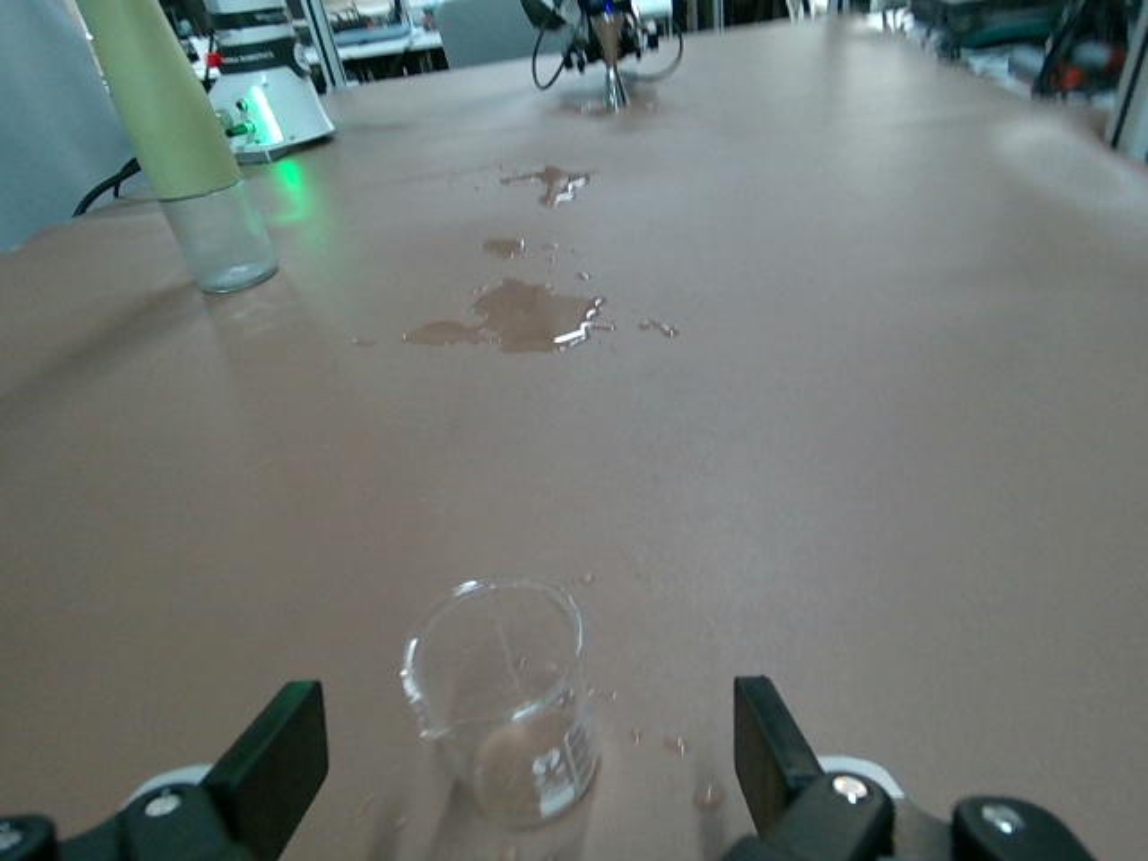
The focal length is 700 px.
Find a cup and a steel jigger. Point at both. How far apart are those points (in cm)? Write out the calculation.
Cup: at (492, 677), depth ≈ 25.3 cm
Steel jigger: at (607, 27), depth ≈ 99.9 cm
Difference across the image ≈ 68.1 cm
Depth difference = 99.9 - 25.3 = 74.6 cm
Straight-line distance = √(difference across the image² + depth difference²) = √(68.1² + 74.6²) = 101.0 cm
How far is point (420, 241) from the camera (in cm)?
65.2
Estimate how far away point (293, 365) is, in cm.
47.7
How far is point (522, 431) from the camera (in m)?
0.376
